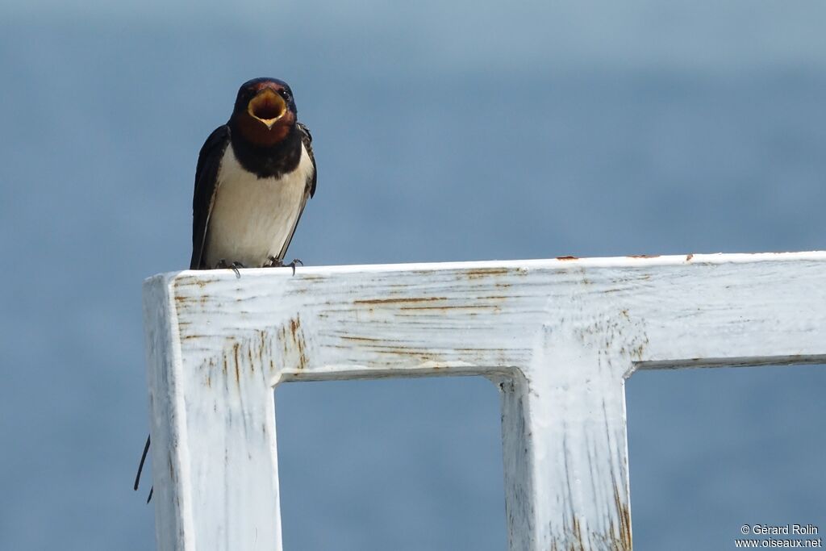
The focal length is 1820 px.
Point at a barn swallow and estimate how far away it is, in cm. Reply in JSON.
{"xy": [250, 186], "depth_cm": 61.9}
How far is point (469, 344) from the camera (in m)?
0.36
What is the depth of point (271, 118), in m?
0.61
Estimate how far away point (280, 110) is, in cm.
60.5
